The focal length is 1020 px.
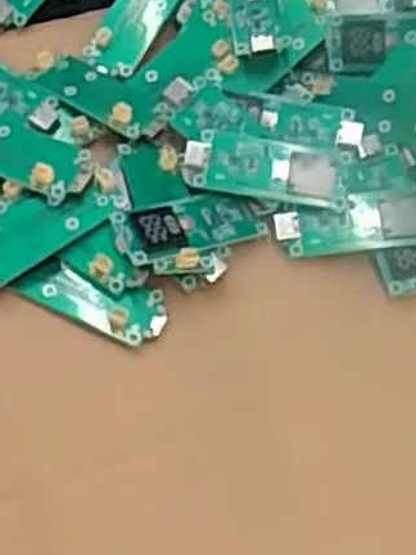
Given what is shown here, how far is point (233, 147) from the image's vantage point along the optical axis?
12.47 inches

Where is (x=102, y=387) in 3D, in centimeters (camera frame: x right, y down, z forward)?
(-3.0, 3.0, 29.3)

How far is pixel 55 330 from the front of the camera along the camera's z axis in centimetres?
29.5

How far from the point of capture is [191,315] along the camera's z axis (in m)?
0.301

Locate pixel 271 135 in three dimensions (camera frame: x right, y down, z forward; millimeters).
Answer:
(20, -45, 321)

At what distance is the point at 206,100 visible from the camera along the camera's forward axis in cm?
32.4

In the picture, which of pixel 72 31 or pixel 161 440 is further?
pixel 72 31

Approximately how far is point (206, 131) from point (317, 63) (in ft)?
0.157

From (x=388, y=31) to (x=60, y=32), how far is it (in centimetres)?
11.1

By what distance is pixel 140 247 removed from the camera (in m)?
0.296

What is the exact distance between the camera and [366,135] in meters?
0.321

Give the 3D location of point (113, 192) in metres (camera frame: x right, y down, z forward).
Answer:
(-0.028, -0.025, 0.303)

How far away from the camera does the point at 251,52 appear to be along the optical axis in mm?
320

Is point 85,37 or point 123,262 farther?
point 85,37

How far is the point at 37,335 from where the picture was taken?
29.5cm

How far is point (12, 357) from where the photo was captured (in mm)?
292

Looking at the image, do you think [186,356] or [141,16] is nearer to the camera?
[186,356]

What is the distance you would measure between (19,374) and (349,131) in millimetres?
124

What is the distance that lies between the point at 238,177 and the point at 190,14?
0.064 metres

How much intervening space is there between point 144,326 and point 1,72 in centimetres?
9.7

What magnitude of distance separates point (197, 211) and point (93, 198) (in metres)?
0.032
